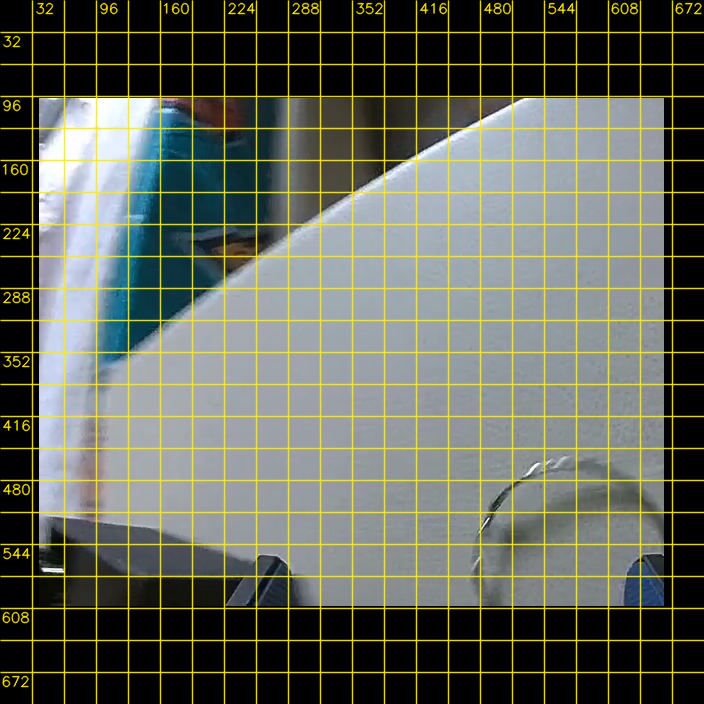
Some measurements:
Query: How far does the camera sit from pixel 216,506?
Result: 21.6 centimetres from the camera.
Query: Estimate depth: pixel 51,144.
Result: Around 91.4 centimetres.
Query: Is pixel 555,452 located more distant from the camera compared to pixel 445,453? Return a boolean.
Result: false
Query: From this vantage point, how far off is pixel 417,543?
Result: 14.8 centimetres.
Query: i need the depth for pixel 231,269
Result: I'd estimate 45.5 centimetres.
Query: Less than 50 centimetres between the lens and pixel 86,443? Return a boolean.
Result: true
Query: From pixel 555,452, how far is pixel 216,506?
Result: Close to 14.5 centimetres.
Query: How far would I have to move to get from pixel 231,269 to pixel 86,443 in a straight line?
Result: Best guess: 19.2 centimetres.
